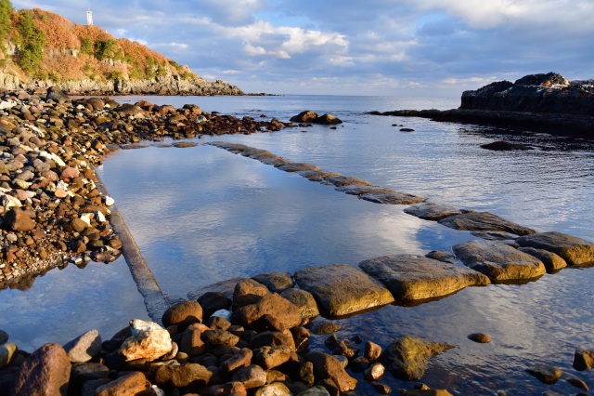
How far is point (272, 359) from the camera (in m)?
4.023
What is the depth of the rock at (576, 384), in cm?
414.1
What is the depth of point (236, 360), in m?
3.850
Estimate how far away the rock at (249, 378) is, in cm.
366.0
